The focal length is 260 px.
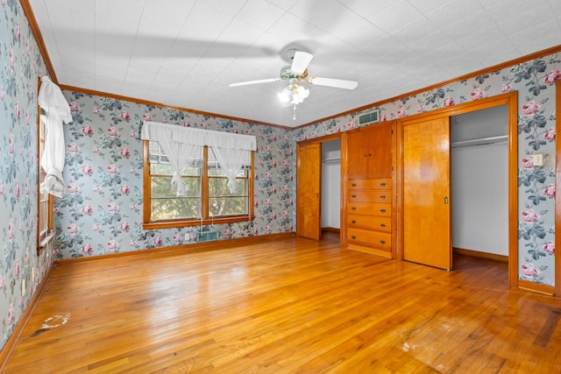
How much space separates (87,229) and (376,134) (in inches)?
186

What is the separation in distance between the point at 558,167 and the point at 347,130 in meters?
2.84

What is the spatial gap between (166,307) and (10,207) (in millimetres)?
1387

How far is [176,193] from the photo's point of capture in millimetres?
4566

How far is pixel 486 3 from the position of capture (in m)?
1.98

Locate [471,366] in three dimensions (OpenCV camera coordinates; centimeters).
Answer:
(117, 110, 158)

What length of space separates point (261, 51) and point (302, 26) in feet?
1.83

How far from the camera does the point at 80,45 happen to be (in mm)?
2602

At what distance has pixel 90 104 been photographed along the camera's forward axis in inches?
151

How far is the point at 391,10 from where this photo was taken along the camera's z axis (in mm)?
2066

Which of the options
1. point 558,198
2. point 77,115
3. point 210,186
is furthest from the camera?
point 210,186

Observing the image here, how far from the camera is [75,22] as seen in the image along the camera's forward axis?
2232 mm

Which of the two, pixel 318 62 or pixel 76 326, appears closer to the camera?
pixel 76 326

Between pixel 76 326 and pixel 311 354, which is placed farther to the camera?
pixel 76 326

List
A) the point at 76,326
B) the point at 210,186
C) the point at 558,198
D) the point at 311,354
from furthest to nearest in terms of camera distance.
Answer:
1. the point at 210,186
2. the point at 558,198
3. the point at 76,326
4. the point at 311,354

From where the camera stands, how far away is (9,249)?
1.69 m

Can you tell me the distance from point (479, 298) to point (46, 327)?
384 centimetres

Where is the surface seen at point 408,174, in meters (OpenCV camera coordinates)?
(1.93, -0.19, 3.92)

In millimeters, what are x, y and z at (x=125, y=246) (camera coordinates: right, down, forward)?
(-2433, 938, 4074)

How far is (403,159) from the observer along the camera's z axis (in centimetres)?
398

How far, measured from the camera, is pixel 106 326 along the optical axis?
6.68 ft

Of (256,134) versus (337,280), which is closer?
(337,280)

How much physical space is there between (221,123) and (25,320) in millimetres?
3882
